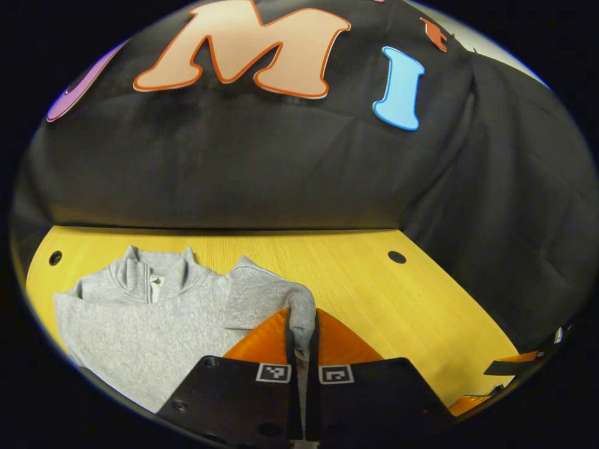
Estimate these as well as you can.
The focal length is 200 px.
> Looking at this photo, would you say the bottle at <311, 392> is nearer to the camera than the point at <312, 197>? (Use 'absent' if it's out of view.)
absent
